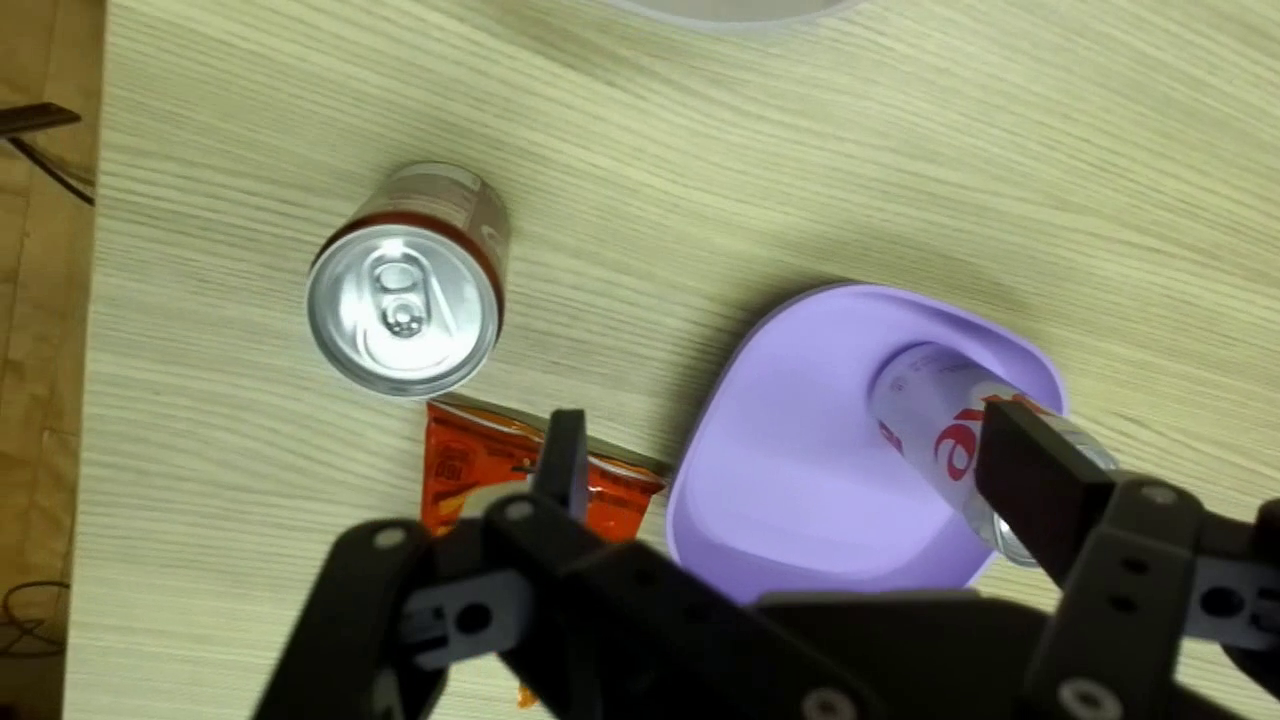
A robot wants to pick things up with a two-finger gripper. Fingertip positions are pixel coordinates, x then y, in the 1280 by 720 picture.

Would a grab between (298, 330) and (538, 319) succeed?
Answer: Yes

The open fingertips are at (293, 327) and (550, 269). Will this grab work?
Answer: Yes

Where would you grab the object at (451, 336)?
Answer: [[299, 227], [527, 328]]

